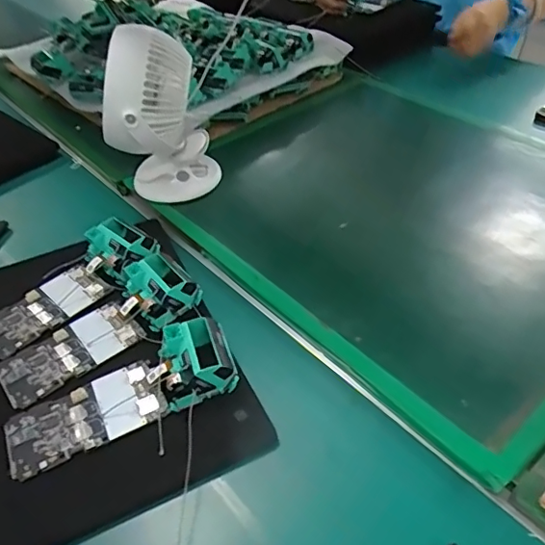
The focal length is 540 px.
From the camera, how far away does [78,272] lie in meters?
0.581

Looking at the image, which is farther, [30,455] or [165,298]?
[165,298]

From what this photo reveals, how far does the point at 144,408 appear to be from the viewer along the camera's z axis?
0.464m

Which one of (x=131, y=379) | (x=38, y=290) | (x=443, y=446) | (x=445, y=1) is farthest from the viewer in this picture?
(x=445, y=1)

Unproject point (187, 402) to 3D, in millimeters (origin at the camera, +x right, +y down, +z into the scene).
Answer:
(-73, 110, 458)

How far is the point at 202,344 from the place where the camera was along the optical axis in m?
0.505

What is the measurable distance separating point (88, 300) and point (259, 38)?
509mm

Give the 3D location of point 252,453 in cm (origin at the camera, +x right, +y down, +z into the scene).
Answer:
(-1.6, 14.8, 44.2)

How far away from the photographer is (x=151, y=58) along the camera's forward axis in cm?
55.6

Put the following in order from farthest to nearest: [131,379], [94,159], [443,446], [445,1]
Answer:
1. [445,1]
2. [94,159]
3. [131,379]
4. [443,446]

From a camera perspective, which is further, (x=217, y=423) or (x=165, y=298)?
(x=165, y=298)

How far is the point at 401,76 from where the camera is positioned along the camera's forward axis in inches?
42.08

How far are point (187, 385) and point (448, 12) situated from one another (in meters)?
0.931

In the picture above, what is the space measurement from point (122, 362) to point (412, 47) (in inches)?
33.69

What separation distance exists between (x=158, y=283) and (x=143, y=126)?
6.90 inches

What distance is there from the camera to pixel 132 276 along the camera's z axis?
1.797ft

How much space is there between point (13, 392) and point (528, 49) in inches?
107.76

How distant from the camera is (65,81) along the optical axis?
75.4cm

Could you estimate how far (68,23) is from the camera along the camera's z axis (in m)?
0.828

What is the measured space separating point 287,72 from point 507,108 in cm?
57.4

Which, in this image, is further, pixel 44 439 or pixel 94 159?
pixel 94 159

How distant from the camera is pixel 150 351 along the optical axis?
51.6 cm

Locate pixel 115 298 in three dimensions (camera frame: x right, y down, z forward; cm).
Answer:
(-16.4, 2.8, 56.2)
